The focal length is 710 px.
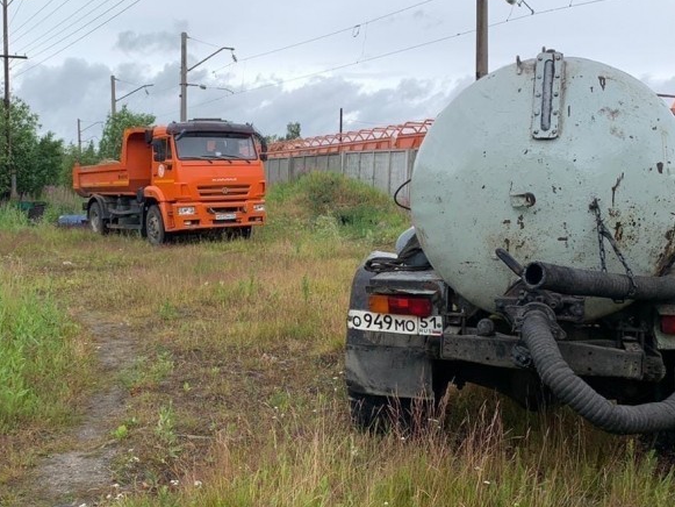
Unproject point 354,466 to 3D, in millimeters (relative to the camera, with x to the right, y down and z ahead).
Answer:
(76, 963, 3229)

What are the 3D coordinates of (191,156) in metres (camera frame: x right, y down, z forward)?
(-2.91, -1.93, 13.90)

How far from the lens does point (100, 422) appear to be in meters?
4.34

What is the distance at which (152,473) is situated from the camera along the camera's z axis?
3.45 metres

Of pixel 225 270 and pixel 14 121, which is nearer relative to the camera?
pixel 225 270

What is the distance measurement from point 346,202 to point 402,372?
17.7 metres

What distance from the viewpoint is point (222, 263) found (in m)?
11.1

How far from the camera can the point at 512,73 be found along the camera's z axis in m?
3.32

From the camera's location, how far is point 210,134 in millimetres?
14211

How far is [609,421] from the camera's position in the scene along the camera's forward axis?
2.66m

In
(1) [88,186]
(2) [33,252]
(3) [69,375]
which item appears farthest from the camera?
(1) [88,186]

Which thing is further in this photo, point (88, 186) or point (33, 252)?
point (88, 186)

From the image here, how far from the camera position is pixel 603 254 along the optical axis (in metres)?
3.05

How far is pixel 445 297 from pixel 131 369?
120 inches

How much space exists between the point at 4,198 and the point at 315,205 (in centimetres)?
1278

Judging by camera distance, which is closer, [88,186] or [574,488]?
[574,488]

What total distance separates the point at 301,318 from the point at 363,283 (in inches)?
132

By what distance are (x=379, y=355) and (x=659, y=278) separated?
4.35 ft

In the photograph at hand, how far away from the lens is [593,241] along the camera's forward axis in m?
3.07

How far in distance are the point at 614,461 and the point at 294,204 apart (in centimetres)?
1822

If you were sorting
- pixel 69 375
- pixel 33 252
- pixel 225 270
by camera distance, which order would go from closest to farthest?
pixel 69 375 < pixel 225 270 < pixel 33 252

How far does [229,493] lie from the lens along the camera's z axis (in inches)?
110

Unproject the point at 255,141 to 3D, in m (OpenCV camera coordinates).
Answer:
(-1.74, -2.36, 14.84)
